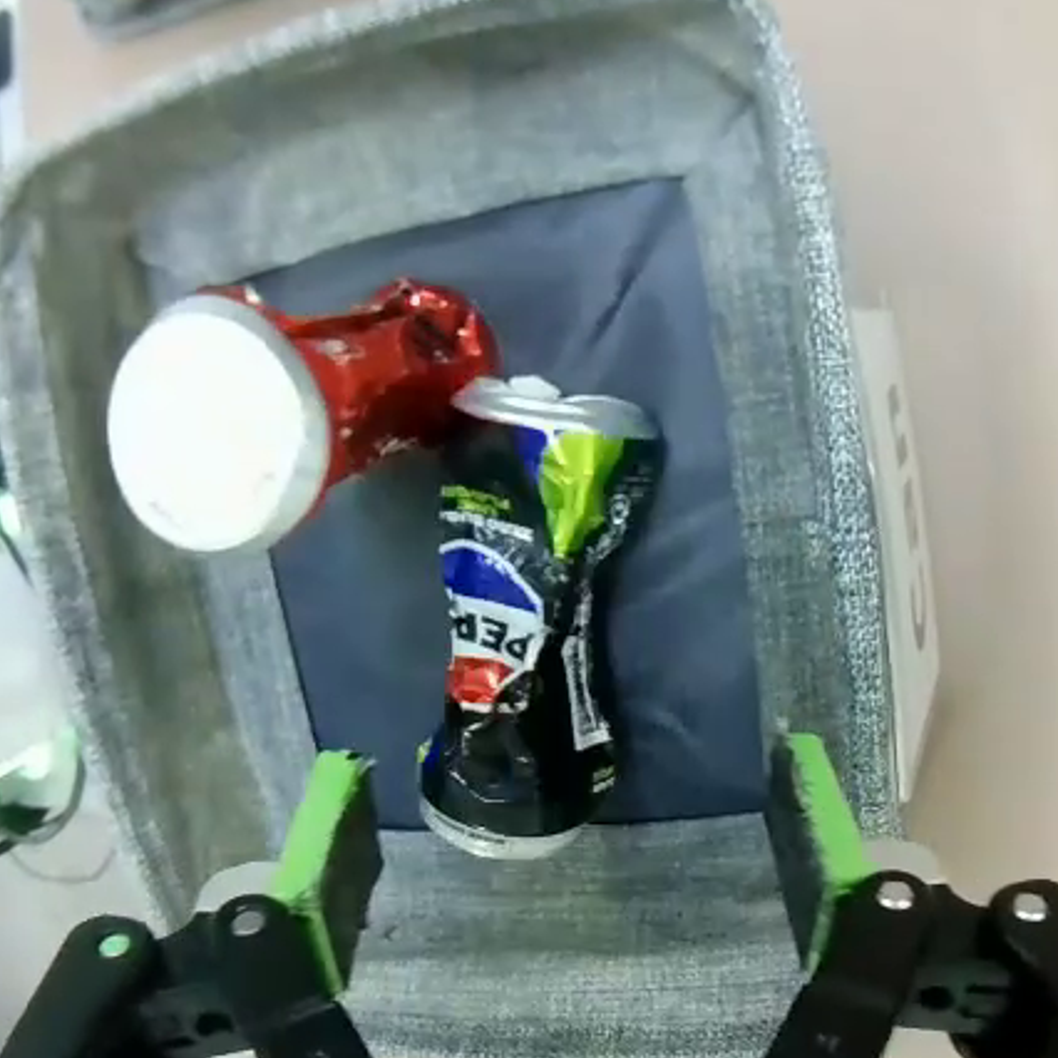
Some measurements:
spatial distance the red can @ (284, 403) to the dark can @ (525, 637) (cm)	10.4
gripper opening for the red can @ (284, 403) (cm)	4.4
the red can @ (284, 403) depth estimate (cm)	16.0
